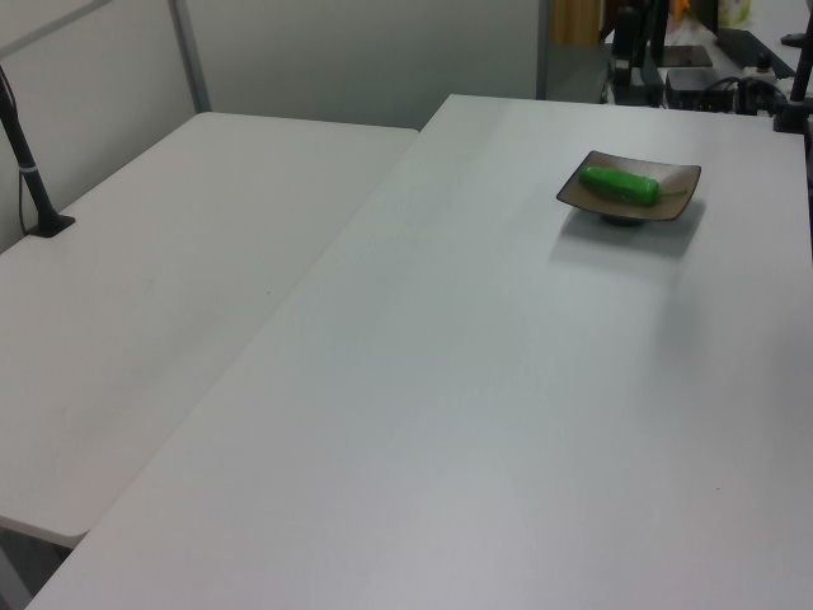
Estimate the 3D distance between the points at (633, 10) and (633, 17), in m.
0.008
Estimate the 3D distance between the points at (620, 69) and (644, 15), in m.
0.073
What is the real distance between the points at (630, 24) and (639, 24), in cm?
4.0
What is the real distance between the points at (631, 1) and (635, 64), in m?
0.130
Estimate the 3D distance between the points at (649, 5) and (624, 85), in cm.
11.0
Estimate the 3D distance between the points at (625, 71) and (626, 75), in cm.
0.7
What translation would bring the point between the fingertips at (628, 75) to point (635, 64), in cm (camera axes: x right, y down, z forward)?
2.0, -2.5, 3.0
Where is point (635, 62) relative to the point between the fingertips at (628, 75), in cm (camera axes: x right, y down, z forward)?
1.9, -2.7, 2.9
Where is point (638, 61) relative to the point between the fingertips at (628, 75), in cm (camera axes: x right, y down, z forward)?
2.2, -2.8, 2.7
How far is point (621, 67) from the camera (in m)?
1.032
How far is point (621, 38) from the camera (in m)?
1.025
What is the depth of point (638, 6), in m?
1.001
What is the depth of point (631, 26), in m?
0.987
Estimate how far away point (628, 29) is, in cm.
99.1
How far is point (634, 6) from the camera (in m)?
1.006
